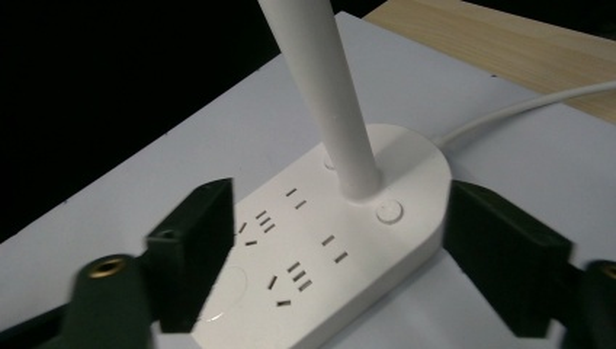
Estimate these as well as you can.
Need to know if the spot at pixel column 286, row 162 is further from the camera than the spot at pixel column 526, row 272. Yes
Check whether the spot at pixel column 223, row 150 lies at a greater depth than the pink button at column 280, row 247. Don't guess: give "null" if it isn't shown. null
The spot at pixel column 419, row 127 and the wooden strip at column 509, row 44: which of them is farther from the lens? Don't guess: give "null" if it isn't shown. I think the wooden strip at column 509, row 44.
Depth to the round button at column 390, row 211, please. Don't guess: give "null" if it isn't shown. Close to 17.6 cm.
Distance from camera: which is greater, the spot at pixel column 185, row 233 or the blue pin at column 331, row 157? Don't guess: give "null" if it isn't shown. null
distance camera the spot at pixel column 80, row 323 About 4.9 cm.
